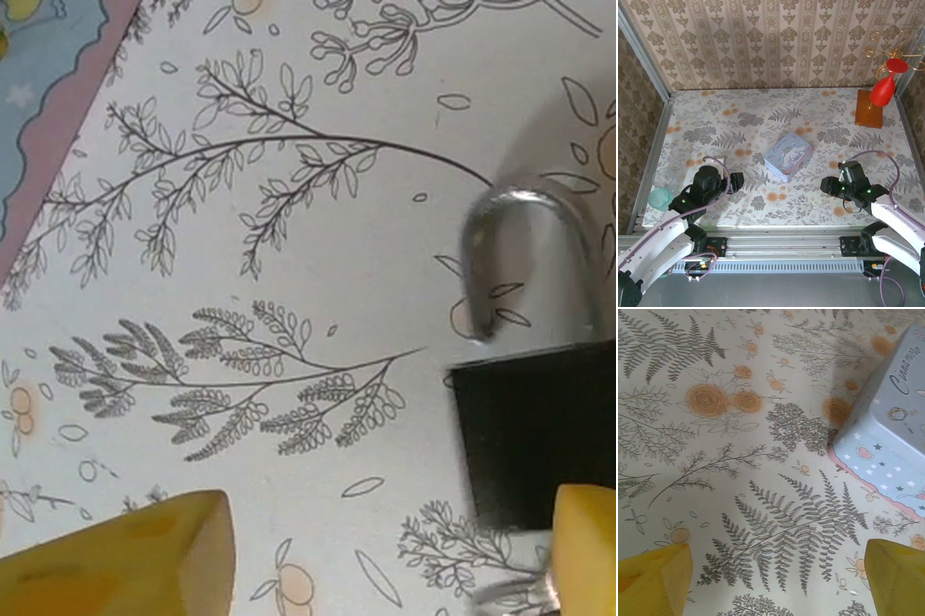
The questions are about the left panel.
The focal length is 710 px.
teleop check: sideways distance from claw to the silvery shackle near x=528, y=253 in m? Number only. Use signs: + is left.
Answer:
-0.026
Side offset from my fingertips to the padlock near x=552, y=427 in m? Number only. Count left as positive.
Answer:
-0.026
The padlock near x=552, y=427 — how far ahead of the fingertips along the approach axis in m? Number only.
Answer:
0.021
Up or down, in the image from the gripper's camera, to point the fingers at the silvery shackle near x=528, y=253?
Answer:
up
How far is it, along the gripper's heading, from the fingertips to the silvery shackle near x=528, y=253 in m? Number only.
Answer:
0.048
